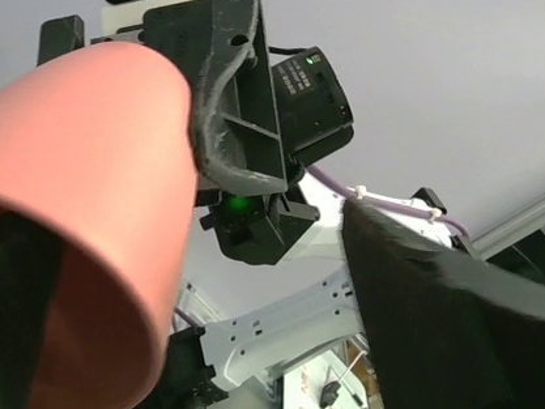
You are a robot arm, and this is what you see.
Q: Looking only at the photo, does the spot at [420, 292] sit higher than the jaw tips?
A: No.
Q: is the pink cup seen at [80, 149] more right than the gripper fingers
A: No.
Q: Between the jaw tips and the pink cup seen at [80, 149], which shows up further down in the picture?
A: The jaw tips.
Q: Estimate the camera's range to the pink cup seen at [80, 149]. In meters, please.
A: 0.111 m.
